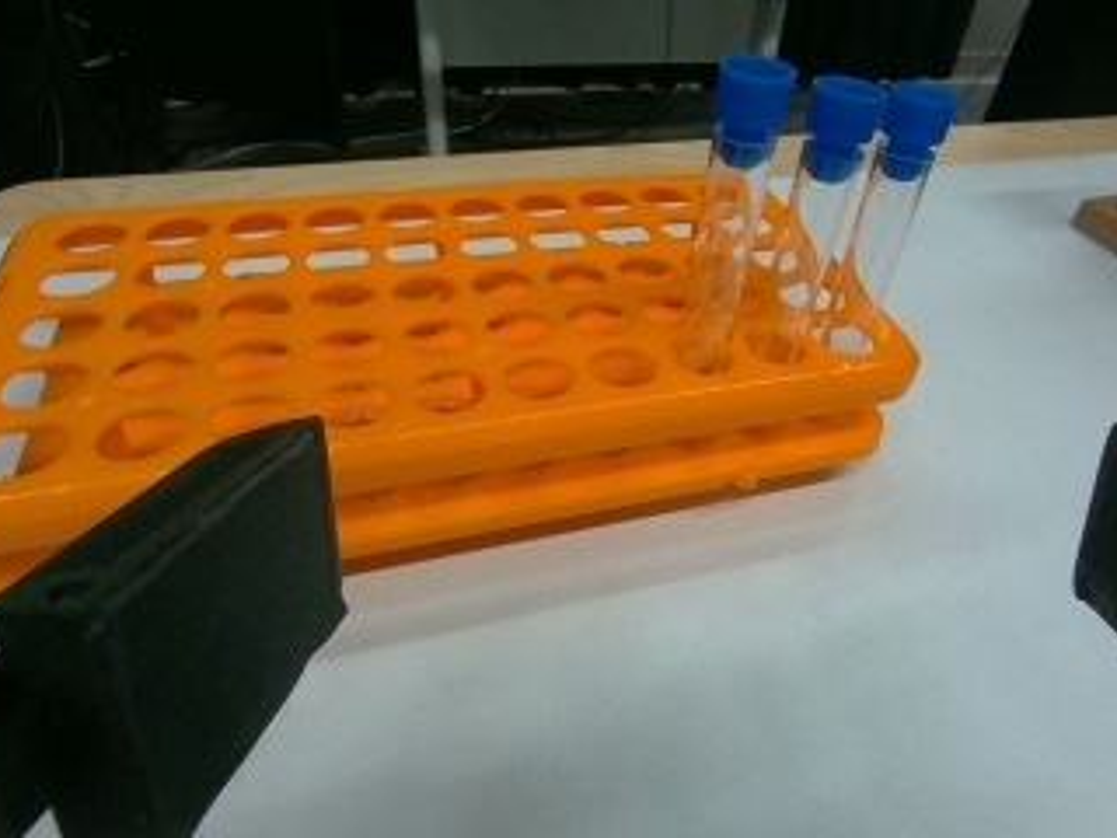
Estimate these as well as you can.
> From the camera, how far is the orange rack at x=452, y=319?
21 cm
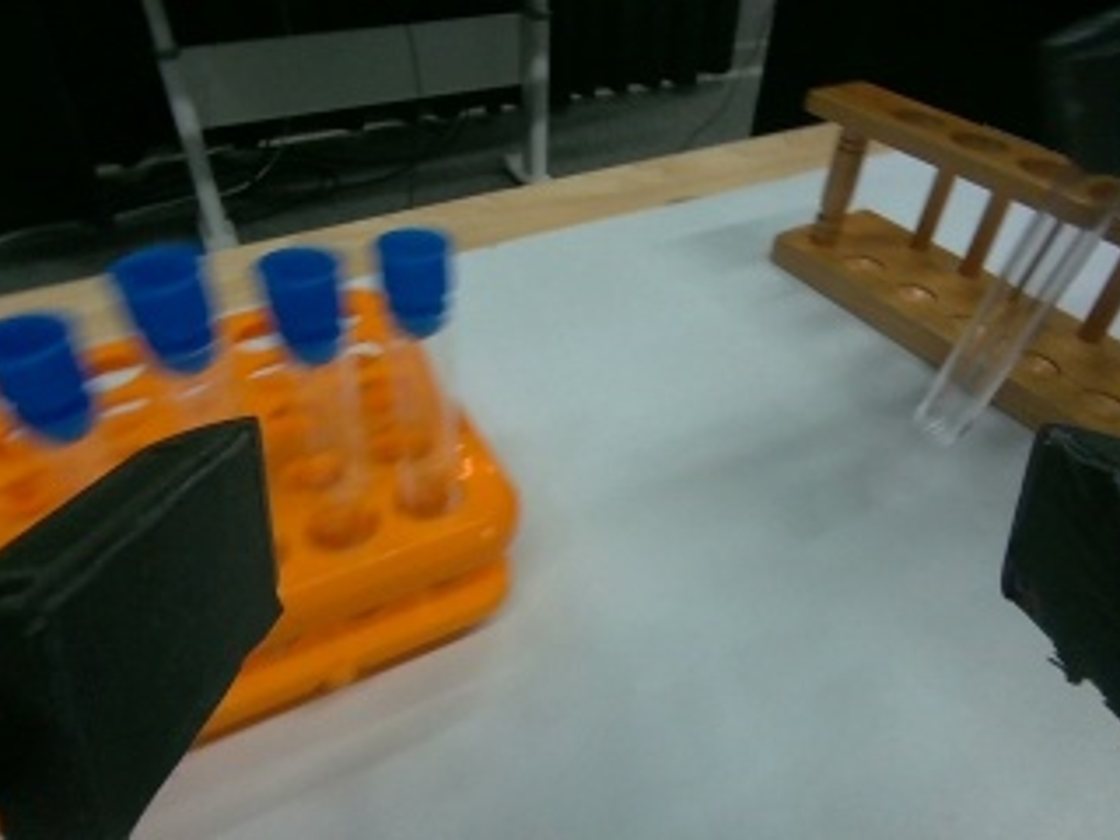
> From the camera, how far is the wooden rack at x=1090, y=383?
30 cm
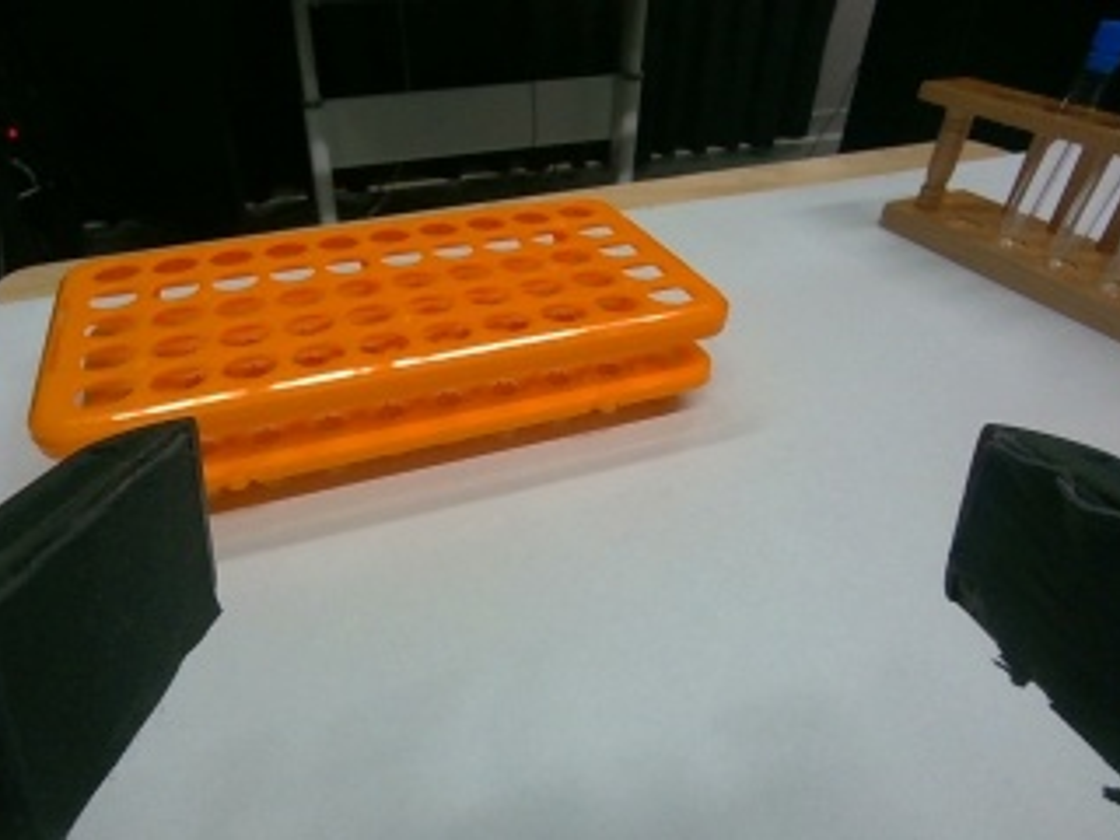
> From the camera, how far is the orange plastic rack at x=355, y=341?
27 cm
